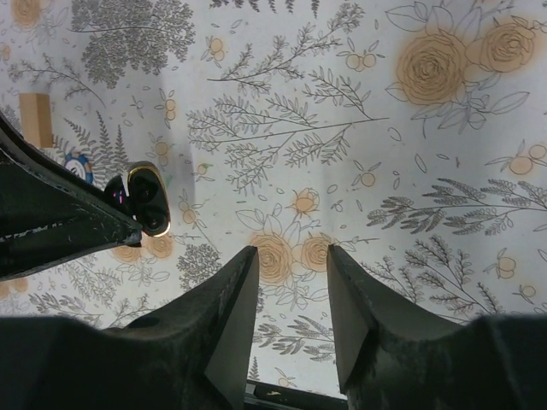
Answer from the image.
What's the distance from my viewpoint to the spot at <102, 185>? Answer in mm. 348mm
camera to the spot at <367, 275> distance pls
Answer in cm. 10.6cm
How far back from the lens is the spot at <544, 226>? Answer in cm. 20.5cm
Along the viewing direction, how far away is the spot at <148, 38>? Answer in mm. 303mm
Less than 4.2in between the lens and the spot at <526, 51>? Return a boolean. False
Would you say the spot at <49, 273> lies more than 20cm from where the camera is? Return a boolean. True
